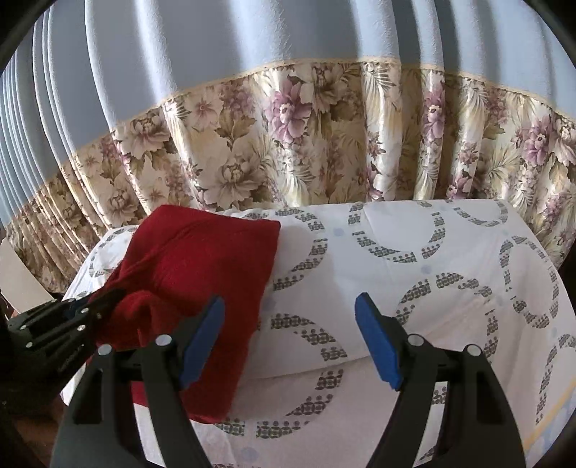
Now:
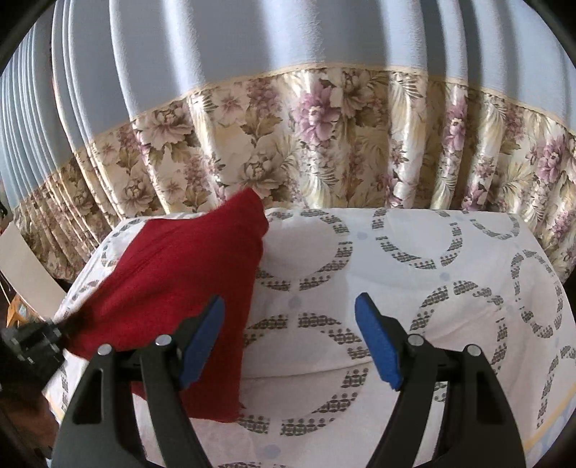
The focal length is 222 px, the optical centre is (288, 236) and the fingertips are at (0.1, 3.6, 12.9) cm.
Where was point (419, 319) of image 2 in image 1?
[398, 316]
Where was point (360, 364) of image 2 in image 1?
[336, 366]
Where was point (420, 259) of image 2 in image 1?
[399, 252]
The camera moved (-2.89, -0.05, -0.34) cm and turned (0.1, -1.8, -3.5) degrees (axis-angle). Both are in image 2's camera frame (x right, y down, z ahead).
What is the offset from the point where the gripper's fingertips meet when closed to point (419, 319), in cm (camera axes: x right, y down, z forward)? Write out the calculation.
Same point in image 1: (398, 316)
Lens distortion: too large to triangulate
Estimated depth ≈ 21.0 cm
Right of the camera ≈ 15.0 cm
Down from the camera ≈ 9.6 cm
Offset = (right, down, depth) − fingertips = (15.0, 9.6, 21.0) − (0.1, 3.6, 12.9) = (14.9, 6.0, 8.1) cm
Between the fingers? no
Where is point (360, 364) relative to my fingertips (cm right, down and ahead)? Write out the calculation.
Same point in image 1: (336, 366)
Lens distortion: too large to triangulate
Estimated depth ≈ 18.7 cm
Right of the camera ≈ 7.2 cm
Down from the camera ≈ 12.9 cm
Offset = (right, down, depth) − fingertips = (7.2, 12.9, 18.7) − (0.1, 3.6, 12.9) = (7.1, 9.3, 5.8) cm
Between the fingers? no
